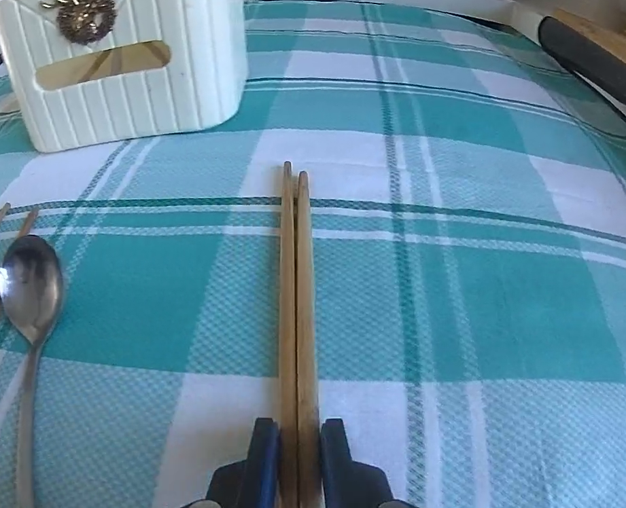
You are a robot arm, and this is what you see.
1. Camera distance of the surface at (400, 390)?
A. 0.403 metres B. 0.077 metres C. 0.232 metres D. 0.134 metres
D
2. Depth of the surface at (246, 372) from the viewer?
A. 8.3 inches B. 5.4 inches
B
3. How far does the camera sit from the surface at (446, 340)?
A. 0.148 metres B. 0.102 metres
A
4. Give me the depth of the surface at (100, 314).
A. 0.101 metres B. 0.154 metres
B
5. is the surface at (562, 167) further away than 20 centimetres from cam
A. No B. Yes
B
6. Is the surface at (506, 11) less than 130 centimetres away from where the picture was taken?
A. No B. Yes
B
